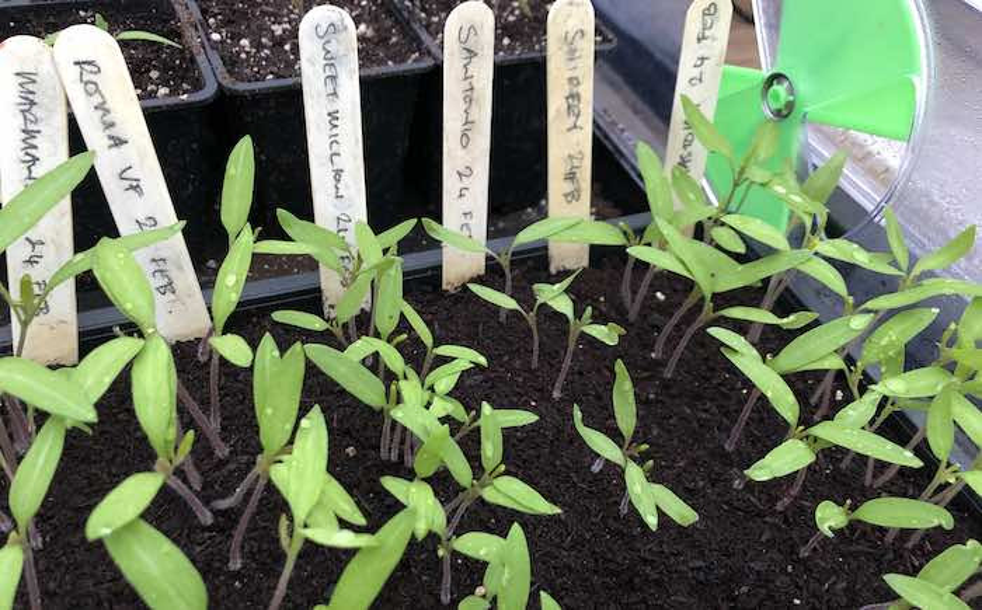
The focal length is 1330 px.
I'd like the distance from the camera to the white wooden stick @ (x=131, y=171).
a: 1902 mm b: 207 mm c: 908 mm d: 433 mm
d

Quick check: how far is the purple stem @ (x=244, y=525) from the white wooden stick @ (x=131, y=171)?
a: 123 mm b: 60 mm c: 252 mm d: 514 mm
a

camera to the green leaf @ (x=156, y=394) distance pls
a: 590 mm b: 353 mm c: 126 mm d: 211 mm
b

What's the depth to the surface at (x=699, y=403)?
a: 495 mm b: 697 mm
a

Estimate the real-world distance between the green leaf @ (x=156, y=394) and the surface at (x=174, y=25).
a: 261 mm b: 151 mm
a

I'd like the distance from the camera to the purple stem @ (x=244, y=525).
a: 397 mm b: 224 mm c: 126 mm
a

Estimate the distance between the camera and the surface at (x=174, y=25).
a: 296 mm b: 567 mm c: 1085 mm d: 155 mm
b

